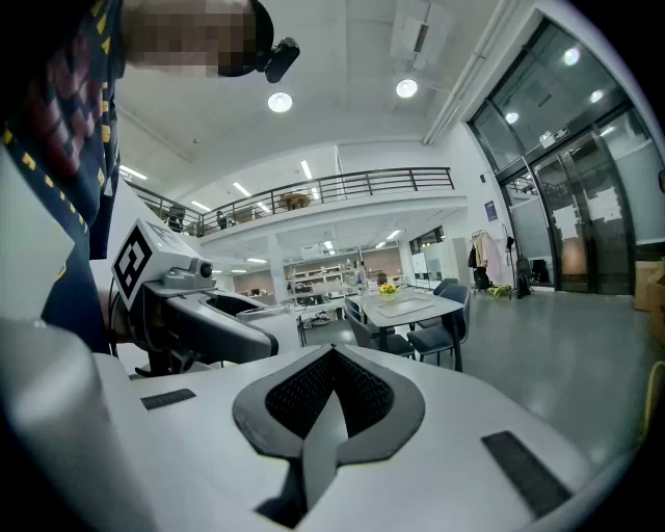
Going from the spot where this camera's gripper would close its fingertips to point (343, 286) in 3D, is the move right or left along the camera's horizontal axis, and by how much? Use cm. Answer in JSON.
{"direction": "right", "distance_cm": 23.1}

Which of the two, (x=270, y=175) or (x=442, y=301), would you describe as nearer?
(x=442, y=301)

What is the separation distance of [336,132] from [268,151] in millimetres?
2038

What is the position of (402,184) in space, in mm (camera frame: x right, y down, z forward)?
(1889, -2319, 3819)

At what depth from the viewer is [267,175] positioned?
5.509 meters

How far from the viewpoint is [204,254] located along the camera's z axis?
12.917ft

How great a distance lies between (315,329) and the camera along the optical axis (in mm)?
3387

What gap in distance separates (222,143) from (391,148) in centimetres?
512.2

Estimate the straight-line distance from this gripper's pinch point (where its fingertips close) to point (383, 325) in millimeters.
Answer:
877

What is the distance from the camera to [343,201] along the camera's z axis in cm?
353.4

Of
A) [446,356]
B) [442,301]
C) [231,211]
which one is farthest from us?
[231,211]

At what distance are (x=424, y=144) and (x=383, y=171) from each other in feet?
6.697

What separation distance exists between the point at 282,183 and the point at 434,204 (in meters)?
5.977

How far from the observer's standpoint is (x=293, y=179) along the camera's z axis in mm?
6118

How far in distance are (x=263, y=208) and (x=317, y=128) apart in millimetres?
2749

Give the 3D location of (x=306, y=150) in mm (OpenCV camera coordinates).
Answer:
(-837, -3536, 3992)

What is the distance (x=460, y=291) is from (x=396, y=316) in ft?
1.965

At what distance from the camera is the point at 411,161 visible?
152.93 inches

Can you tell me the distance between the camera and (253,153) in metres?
3.771

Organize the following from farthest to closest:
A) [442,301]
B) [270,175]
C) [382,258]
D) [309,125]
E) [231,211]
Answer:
1. [382,258]
2. [270,175]
3. [231,211]
4. [309,125]
5. [442,301]

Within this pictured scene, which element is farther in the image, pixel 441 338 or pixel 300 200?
pixel 300 200

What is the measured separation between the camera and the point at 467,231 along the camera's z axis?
12.129ft

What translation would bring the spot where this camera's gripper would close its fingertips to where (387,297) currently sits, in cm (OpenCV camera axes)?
(51.8, 22.9, 134.8)

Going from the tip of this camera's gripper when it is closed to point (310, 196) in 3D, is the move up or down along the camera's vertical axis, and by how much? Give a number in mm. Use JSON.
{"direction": "up", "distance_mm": 2108}

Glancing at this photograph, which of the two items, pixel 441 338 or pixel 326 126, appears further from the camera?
pixel 326 126

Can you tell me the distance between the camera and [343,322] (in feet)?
11.854

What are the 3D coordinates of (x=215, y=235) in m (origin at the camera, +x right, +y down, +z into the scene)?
(-3.297, -0.924, 3.713)
